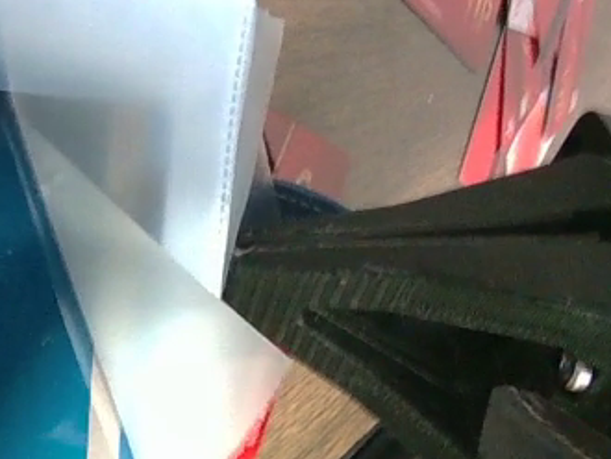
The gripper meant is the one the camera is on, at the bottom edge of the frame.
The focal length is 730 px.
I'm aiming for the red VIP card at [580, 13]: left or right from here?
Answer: Right.
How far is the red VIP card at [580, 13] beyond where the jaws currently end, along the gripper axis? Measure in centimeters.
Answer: 29.5 centimeters.
